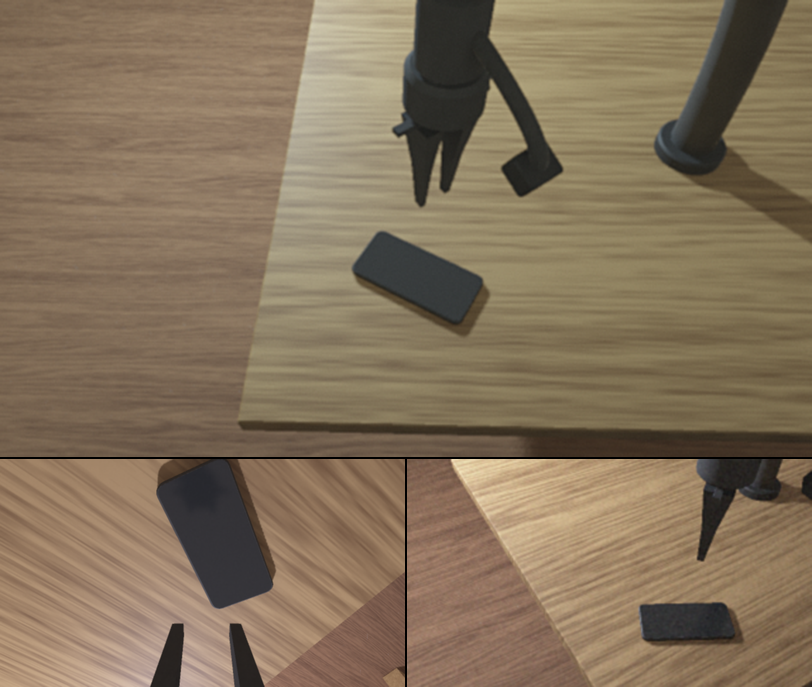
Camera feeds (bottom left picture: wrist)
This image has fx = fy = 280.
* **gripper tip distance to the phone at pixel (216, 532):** 13 cm
